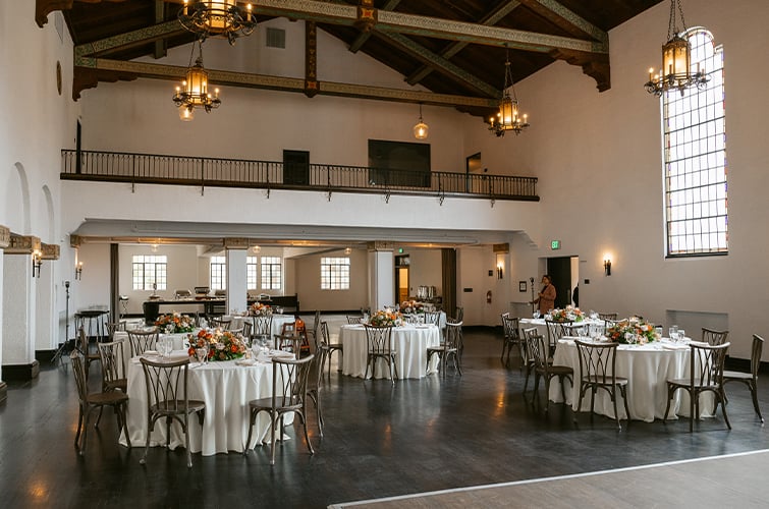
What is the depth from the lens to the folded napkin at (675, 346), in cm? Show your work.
Edges: (661, 346), (689, 346)
Physical size across the view ~ 33.1 cm
Size in the image = 689 - 661 = 28 px
Focal length ~ 590 px
Depth = focal length * physical size / size in the image = 590 * 33.1 / 28 = 697.5 cm
